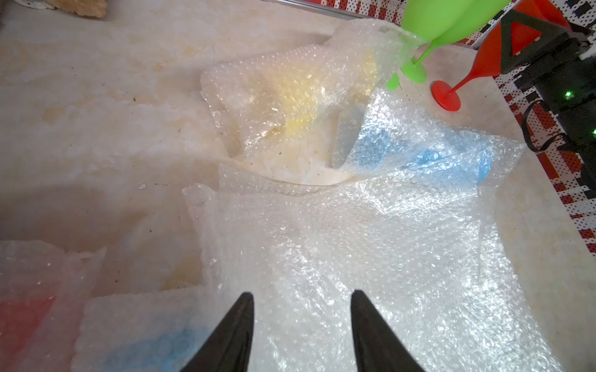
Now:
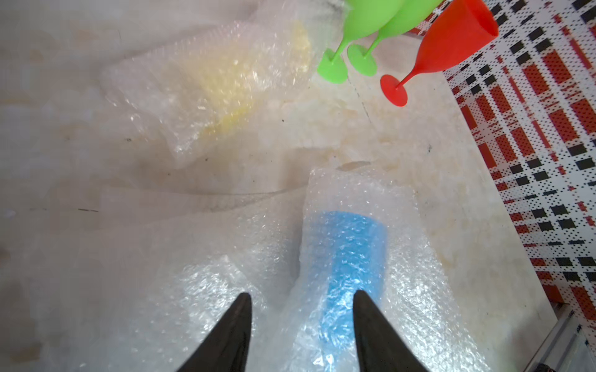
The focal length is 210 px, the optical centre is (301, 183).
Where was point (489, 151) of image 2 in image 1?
[550, 161]
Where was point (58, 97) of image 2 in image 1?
[172, 98]
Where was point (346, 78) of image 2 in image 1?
[398, 85]
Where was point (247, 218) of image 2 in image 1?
[314, 207]
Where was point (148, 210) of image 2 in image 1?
[236, 192]
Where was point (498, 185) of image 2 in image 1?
[562, 198]
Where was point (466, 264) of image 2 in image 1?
[529, 276]
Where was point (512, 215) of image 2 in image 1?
[581, 231]
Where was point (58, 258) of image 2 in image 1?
[173, 224]
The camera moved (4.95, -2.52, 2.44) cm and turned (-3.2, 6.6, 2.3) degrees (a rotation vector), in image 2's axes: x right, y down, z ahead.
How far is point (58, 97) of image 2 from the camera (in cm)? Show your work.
Same point in image 1: (172, 98)
Lens distortion: small
Without the rotation = (172, 98) rotated by (3.2, -6.6, -2.3) degrees = (128, 82)
Shift in x = 128 - 58 = 70 px
Pixels from centre = 128 - 301 = -173 px
Depth = (focal length * move right - pixels from centre * move ahead) / shift = (210 * 4.95 - (-173) * 2.44) / 70 = (1039.5 - (-422.12)) / 70 = 1461.62 / 70 = 20.9 cm
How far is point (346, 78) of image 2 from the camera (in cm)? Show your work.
Same point in image 1: (398, 85)
Lens distortion: small, but non-square pixels can throw off triangulation
Depth ≈ 39.4 cm
